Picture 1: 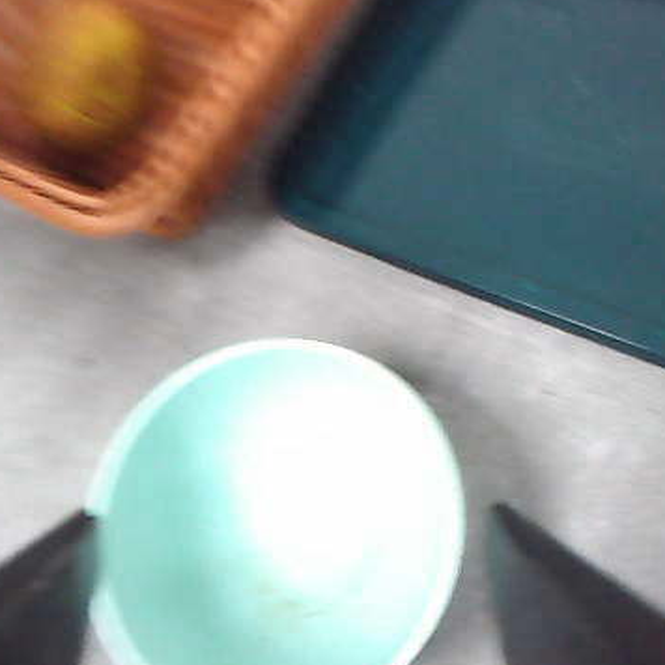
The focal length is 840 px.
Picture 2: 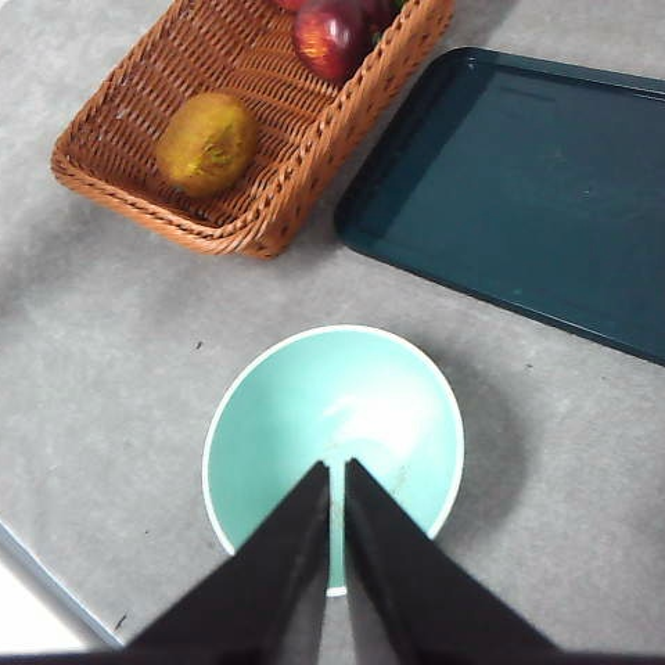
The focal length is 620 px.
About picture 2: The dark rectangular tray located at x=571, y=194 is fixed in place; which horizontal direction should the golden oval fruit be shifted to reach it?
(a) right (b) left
a
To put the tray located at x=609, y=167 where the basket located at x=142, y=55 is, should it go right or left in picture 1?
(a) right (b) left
b
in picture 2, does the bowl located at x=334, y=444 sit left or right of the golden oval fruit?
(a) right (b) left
a
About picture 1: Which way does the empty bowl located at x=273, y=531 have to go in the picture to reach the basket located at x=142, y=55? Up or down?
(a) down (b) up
b
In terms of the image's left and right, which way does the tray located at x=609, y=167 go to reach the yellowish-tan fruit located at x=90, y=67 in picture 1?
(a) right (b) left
b
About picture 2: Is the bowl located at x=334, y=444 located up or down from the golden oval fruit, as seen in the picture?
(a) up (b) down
b
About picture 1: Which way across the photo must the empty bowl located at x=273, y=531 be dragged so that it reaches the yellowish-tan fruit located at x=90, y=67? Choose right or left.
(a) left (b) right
a
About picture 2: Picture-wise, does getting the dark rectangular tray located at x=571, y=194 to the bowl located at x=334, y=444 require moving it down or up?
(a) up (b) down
b
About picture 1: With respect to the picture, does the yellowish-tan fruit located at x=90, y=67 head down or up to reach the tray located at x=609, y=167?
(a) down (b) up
a
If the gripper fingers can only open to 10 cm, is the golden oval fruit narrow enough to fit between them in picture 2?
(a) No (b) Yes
b
